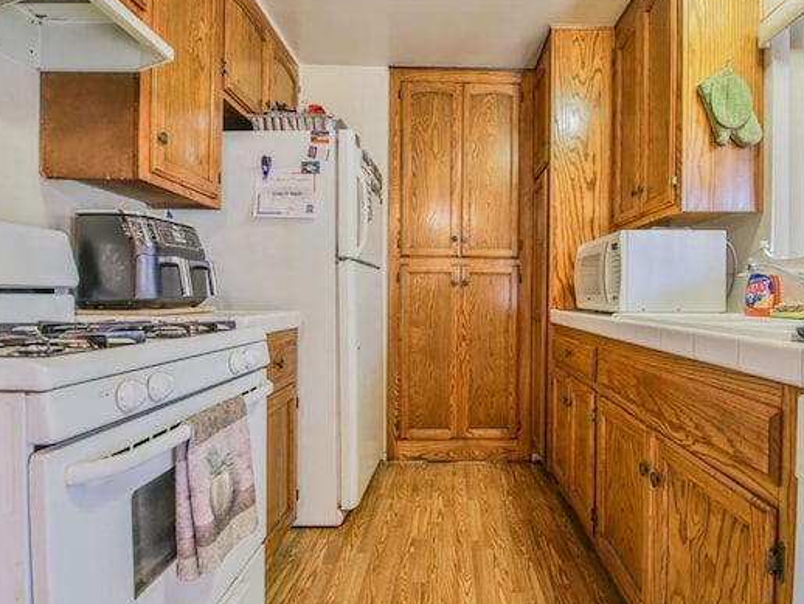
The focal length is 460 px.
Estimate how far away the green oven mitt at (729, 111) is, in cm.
164.9
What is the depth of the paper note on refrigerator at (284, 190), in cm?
188.6
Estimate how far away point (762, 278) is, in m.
1.555
